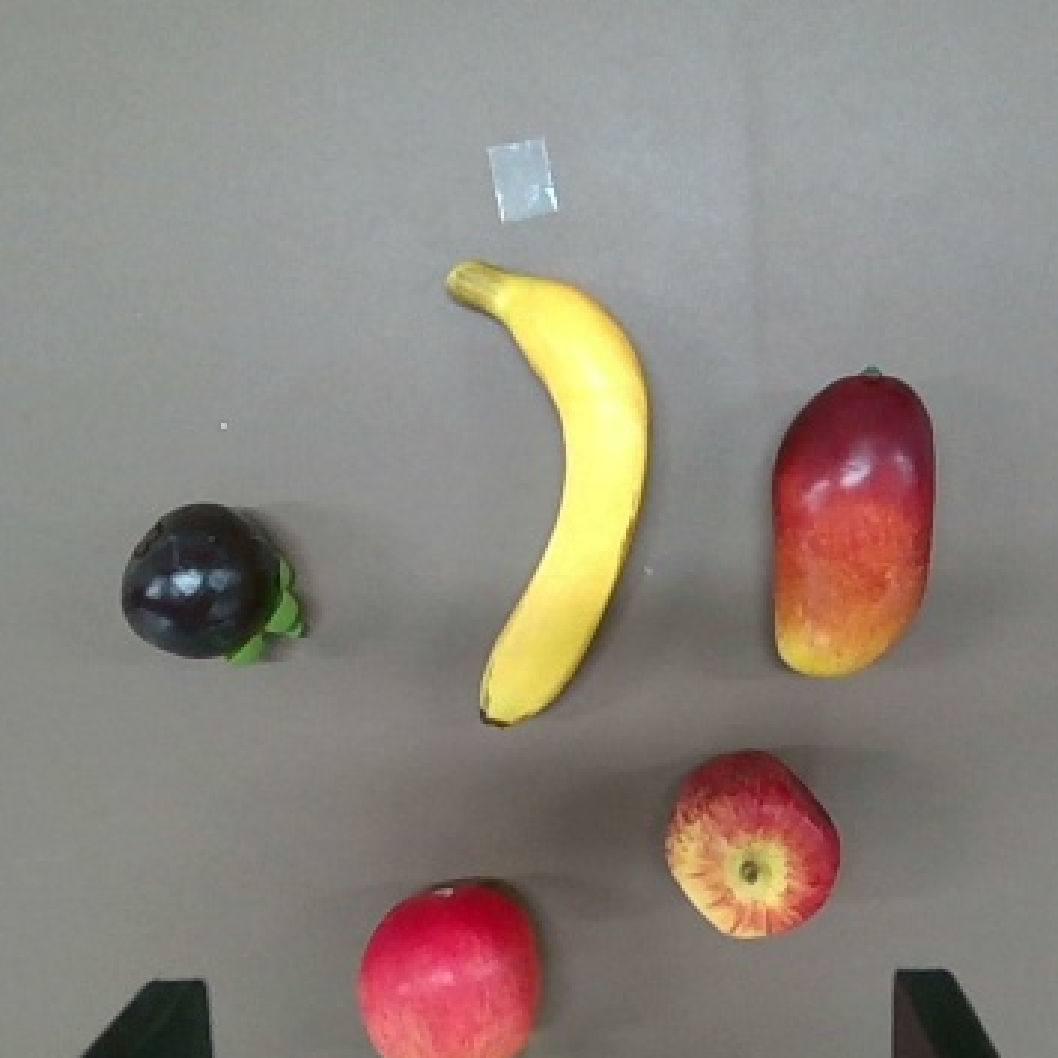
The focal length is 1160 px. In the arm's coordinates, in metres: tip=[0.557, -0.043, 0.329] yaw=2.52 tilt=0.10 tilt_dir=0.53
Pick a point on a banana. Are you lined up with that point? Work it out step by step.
Banana: at (573, 344)
Going straight down, the gripper lands at: (638, 571)
Offset right in the image ~ -0.022 m
Offset up in the image ~ 0.095 m
Image right, in the arm's axes = (cos(yaw), sin(yaw)) = (cos(2.52), sin(2.52)) = (-0.813, 0.582)
Image up, in the arm's axes = (-sin(yaw), cos(yaw)) = (-0.582, -0.813)
Move = offset right * image right + offset up * image up = -0.022 * (-0.813, 0.582) + 0.095 * (-0.582, -0.813) = (-0.037, -0.090) m
New position = tip + move = (0.557, -0.043) + (-0.037, -0.090) = (0.520, -0.133) m
Length of the move = sqrt((-0.037)**2 + (-0.090)**2) = 0.097 m
Lined up (within 0.02 m)? 0.097 >= 0.02, so no
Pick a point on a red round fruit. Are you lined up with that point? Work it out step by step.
Red round fruit: at (454, 967)
Going straight down, the gripper lands at: (638, 571)
Offset right in the image ~ -0.075 m
Offset up in the image ~ -0.150 m
Image right, in the arm's axes = (cos(yaw), sin(yaw)) = (cos(2.52), sin(2.52)) = (-0.813, 0.582)
Image up, in the arm's axes = (-sin(yaw), cos(yaw)) = (-0.582, -0.813)
Move = offset right * image right + offset up * image up = -0.075 * (-0.813, 0.582) + (-0.150) * (-0.582, -0.813) = (0.148, 0.078) m
New position = tip + move = (0.557, -0.043) + (0.148, 0.078) = (0.705, 0.035) m
Length of the move = sqrt(0.148**2 + 0.078**2) = 0.167 m
Lined up (within 0.02 m)? 0.167 >= 0.02, so no
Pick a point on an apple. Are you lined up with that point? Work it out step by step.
Apple: at (752, 847)
Going straight down, the gripper lands at: (638, 571)
Offset right in the image ~ 0.044 m
Offset up in the image ~ -0.100 m
Image right, in the arm's axes = (cos(yaw), sin(yaw)) = (cos(2.52), sin(2.52)) = (-0.813, 0.582)
Image up, in the arm's axes = (-sin(yaw), cos(yaw)) = (-0.582, -0.813)
Move = offset right * image right + offset up * image up = 0.044 * (-0.813, 0.582) + (-0.100) * (-0.582, -0.813) = (0.022, 0.107) m
New position = tip + move = (0.557, -0.043) + (0.022, 0.107) = (0.579, 0.064) m
Length of the move = sqrt(0.022**2 + 0.107**2) = 0.109 m
Lined up (within 0.02 m)? 0.109 >= 0.02, so no
